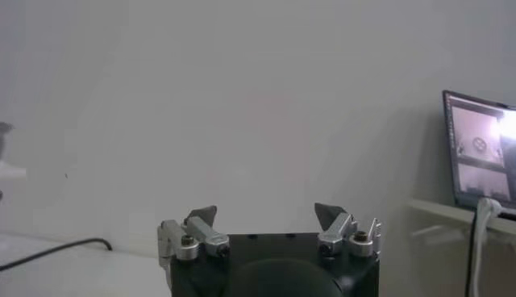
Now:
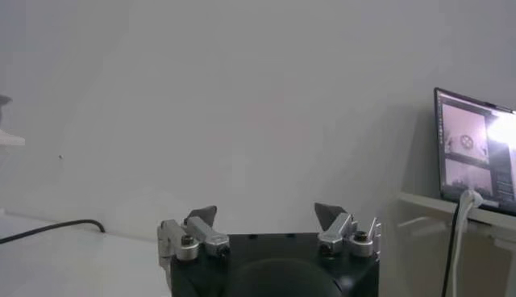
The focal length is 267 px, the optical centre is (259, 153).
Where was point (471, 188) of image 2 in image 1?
[487, 194]
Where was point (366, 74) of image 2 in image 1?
[371, 79]
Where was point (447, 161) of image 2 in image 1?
[460, 165]
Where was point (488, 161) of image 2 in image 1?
[503, 164]
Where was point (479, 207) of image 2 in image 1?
[498, 216]
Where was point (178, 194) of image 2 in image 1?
[184, 209]
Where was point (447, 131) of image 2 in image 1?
[458, 134]
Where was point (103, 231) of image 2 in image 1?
[110, 249]
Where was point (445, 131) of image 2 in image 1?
[456, 135]
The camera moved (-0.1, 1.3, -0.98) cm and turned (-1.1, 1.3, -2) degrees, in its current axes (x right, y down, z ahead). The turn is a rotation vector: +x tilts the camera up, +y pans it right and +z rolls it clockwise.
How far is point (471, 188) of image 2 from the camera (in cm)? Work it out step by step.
Same point in image 1: (487, 194)
Lens distortion: small
Corrected for the turn = (487, 194) rotated by (1.1, -1.3, 2) degrees = (475, 196)
Shift in y = 196 − 188 = 8 px, too small to triangulate
Depth by eye ≈ 52.2 cm
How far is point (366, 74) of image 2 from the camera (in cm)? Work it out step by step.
Same point in image 1: (371, 79)
Lens distortion: small
Corrected for the turn = (371, 79) rotated by (1.1, -1.3, 2) degrees = (367, 78)
Shift in y = 78 − 74 = 4 px, too small to triangulate
Depth by eye ≈ 59.7 cm
